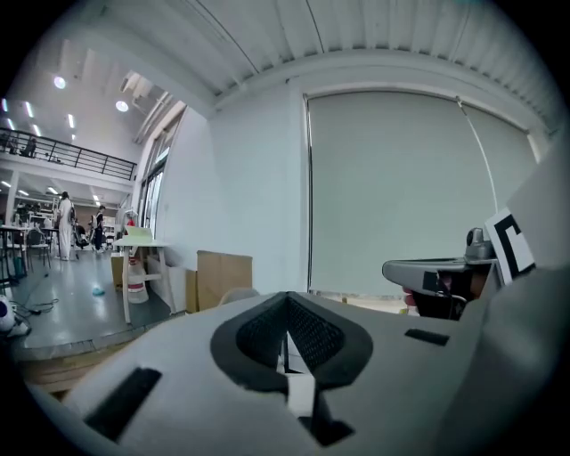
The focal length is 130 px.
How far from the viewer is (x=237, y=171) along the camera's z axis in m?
1.06

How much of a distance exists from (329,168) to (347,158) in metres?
0.17

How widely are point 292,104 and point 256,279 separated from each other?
4.697ft

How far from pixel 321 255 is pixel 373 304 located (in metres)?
0.55

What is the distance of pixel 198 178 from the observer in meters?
1.31

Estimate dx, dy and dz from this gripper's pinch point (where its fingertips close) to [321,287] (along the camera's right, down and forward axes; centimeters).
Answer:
(26.5, 40.1, 82.0)

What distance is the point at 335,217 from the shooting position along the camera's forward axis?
3.064ft

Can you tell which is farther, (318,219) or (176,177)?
(176,177)

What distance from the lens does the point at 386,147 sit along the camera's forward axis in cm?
80.5

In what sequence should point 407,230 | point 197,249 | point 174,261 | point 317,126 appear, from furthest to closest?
point 174,261 → point 197,249 → point 317,126 → point 407,230

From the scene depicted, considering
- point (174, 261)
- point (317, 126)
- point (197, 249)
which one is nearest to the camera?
point (317, 126)

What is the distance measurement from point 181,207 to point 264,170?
1241 millimetres

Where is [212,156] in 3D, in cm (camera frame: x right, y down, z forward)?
(-78.1, -75.3, 123.8)

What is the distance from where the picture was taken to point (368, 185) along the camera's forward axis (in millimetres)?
856

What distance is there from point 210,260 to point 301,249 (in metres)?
0.80

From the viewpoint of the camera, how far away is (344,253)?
893mm

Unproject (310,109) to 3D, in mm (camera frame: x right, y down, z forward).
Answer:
(246, -1156, 1057)

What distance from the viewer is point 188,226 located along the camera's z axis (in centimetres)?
131.6

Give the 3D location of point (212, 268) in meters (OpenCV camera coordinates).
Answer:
(-0.627, 0.363, 1.043)

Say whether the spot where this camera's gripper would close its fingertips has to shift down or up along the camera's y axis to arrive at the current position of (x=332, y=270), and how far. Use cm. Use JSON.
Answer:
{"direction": "down", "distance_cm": 26.5}

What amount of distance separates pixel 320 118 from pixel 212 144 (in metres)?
1.17

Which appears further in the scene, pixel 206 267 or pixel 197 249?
pixel 197 249

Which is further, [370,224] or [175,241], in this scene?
[175,241]

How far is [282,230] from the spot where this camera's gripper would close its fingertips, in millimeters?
752

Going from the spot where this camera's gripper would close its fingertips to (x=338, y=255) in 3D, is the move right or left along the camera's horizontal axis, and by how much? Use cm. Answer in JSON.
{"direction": "right", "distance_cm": 37.3}

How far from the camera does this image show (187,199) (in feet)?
4.49

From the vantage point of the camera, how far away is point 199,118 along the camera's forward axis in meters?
1.52
